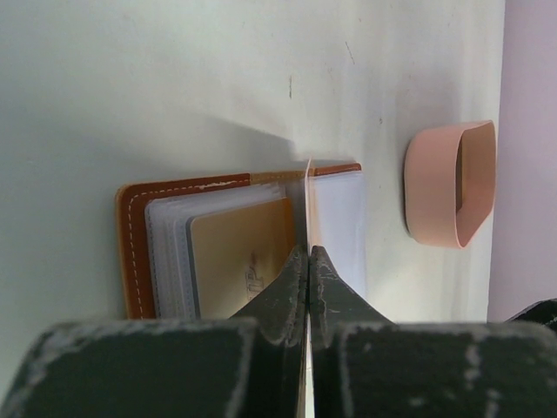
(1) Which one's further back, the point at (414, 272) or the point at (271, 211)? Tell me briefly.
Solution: The point at (414, 272) is more distant.
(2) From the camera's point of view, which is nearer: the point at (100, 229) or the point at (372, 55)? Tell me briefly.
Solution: The point at (100, 229), it seems.
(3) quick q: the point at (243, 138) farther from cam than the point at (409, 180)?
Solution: No
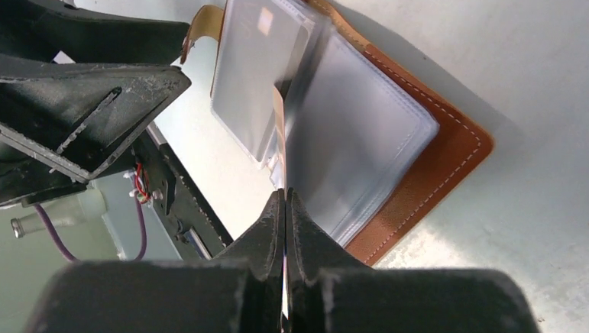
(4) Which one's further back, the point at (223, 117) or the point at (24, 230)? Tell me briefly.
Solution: The point at (24, 230) is more distant.
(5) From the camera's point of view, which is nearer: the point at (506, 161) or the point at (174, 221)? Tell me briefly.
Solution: The point at (506, 161), it seems.
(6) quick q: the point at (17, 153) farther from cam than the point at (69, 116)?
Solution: Yes
